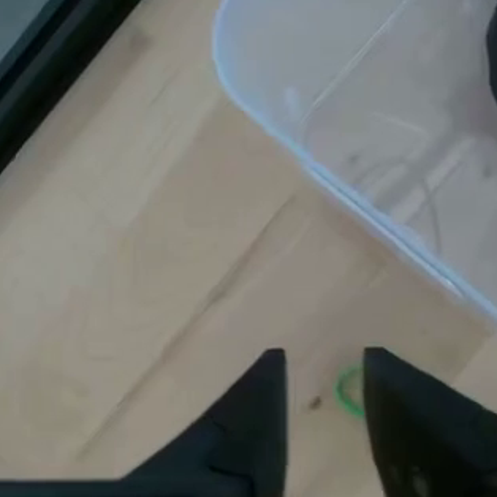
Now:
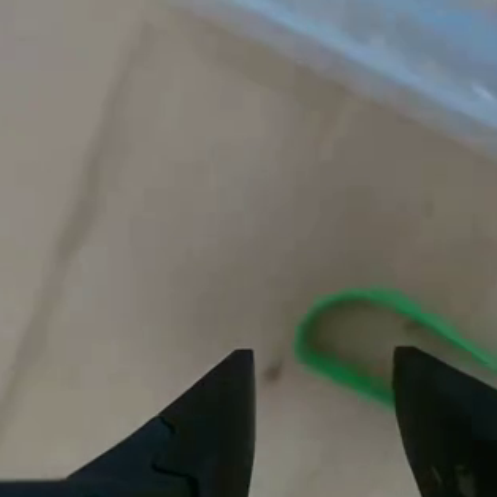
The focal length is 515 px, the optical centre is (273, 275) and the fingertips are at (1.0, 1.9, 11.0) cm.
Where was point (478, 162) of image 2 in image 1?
[453, 313]
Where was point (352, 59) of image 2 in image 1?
[391, 240]
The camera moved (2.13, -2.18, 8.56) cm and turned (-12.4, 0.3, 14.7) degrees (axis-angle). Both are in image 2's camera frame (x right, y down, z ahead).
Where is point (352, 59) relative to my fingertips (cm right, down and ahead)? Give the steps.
Same point in image 1: (391, 240)
Lens distortion: small
Corrected for the turn = (391, 240) rotated by (12.4, -0.3, -14.7) degrees = (366, 95)
Parallax in y = 95 - 59 = 36 px
Pixels from centre = 95 - 275 = -180 px
Depth = (focal length × move down - pixels from centre × move ahead) / parallax = (515 × (-2.18) - (-180) × 8.56) / 36 = (-1122.7 - (-1540.8)) / 36 = 418.1 / 36 = 11.6 cm
Right of the camera = (x - centre x) × depth / focal length = (352 - 273) × 11.6 / 515 = 1.8 cm
Down from the camera = (y - centre y) × depth / focal length = (59 - 275) × 11.6 / 515 = -4.9 cm
Offset = (right, down, depth) - fingertips = (1.8, -4.9, 11.6) - (1.0, 1.9, 11.0) = (0.8, -6.8, 0.6) cm
If I closed now, would that point be between the fingertips? no
